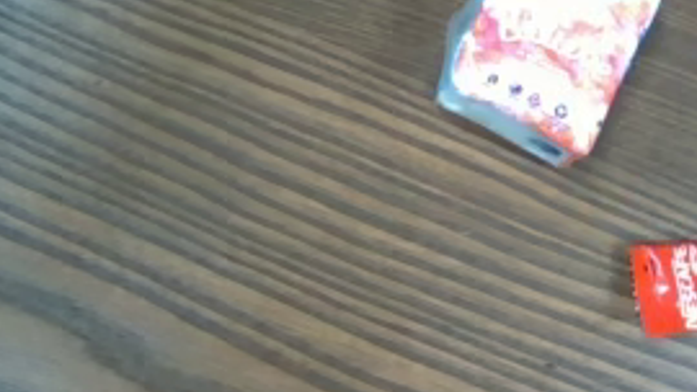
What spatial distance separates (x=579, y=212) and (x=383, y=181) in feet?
0.24

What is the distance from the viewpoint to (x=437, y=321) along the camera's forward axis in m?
0.30

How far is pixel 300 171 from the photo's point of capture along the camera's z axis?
0.978 ft

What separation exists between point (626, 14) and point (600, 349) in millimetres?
119

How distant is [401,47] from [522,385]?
13.0 centimetres

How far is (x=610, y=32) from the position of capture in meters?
0.29

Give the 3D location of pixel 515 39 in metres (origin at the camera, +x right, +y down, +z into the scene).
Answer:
(0.055, -0.051, 0.282)

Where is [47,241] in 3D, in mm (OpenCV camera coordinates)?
(-105, 16, 286)

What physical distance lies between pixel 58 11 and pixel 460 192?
15.6cm

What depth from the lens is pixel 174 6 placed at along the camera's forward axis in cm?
29.6

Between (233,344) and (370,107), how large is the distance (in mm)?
97

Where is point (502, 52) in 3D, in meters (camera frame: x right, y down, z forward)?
(0.050, -0.047, 0.281)

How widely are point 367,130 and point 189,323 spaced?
93 millimetres

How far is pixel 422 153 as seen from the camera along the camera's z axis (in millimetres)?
304

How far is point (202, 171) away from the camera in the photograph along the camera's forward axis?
294mm

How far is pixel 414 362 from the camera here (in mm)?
299

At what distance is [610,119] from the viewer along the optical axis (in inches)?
12.33

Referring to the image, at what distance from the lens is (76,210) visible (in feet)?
0.94
